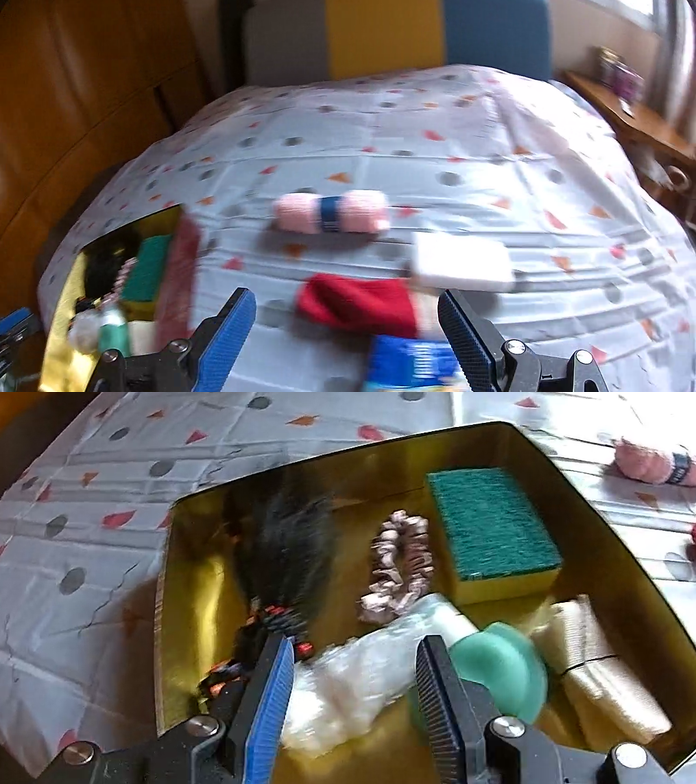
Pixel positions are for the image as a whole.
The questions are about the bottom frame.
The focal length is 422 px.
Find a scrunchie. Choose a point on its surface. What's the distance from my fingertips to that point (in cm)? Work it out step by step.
Where the fingertips would meet: pixel (353, 643), depth ≈ 13.1 cm
Scrunchie: pixel (398, 566), depth ≈ 27.1 cm
Ahead = object depth − fingertip depth = 27.1 − 13.1 = 14.0 cm
Right of the fingertips ≈ 2.9 cm
Down from the fingertips ≈ -1.3 cm
Straight-line distance = √(ahead² + right² + down²) = √(14.0² + 2.9² + (-1.3)²) = 14.4 cm
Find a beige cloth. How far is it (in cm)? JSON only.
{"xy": [603, 672], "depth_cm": 19.2}
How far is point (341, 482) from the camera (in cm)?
32.0
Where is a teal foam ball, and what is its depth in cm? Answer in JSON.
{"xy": [504, 675], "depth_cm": 19.5}
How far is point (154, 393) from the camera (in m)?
0.546
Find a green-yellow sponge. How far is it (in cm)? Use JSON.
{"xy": [491, 527], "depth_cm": 26.4}
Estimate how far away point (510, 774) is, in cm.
6.4
